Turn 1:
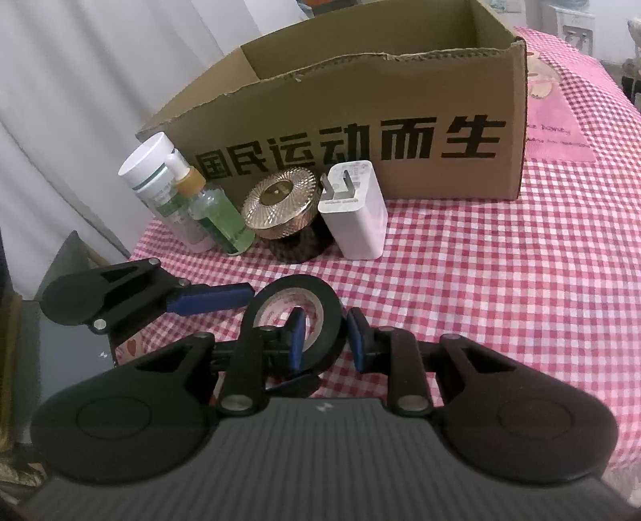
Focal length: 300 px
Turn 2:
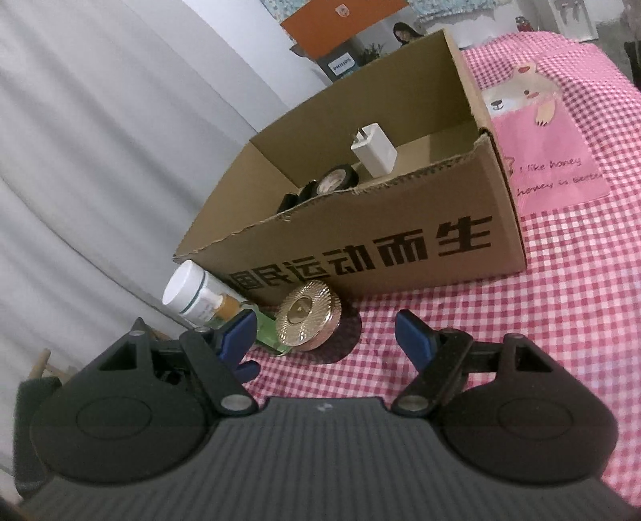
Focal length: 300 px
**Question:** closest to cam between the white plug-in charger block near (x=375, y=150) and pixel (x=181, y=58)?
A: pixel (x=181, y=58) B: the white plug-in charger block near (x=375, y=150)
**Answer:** B: the white plug-in charger block near (x=375, y=150)

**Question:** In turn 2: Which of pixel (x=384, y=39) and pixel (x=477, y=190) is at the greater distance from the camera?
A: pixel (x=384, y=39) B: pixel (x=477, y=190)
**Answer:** A: pixel (x=384, y=39)

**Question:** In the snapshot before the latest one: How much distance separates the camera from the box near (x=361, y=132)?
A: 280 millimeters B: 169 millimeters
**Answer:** B: 169 millimeters

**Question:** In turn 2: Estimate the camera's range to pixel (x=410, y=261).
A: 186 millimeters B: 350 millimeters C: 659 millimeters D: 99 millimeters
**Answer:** A: 186 millimeters

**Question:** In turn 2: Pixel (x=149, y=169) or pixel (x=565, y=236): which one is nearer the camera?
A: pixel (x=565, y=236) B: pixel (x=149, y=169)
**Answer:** A: pixel (x=565, y=236)

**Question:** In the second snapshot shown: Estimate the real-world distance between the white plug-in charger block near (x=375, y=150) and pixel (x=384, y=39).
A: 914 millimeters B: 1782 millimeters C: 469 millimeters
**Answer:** A: 914 millimeters

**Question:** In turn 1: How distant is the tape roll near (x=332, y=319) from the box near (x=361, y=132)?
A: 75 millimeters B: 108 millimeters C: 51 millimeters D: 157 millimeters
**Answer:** B: 108 millimeters

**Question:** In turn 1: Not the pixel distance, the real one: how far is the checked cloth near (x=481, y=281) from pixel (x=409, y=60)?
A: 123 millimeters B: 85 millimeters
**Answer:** A: 123 millimeters

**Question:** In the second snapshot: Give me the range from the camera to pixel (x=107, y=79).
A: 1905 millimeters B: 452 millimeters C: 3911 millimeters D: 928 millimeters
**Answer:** D: 928 millimeters

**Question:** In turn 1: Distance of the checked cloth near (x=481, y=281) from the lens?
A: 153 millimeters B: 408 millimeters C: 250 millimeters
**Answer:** A: 153 millimeters

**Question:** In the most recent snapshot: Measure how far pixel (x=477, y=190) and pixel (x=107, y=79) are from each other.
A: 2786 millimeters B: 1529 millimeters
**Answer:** B: 1529 millimeters

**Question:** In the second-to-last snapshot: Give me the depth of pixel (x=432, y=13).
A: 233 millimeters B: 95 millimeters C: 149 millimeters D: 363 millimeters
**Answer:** A: 233 millimeters

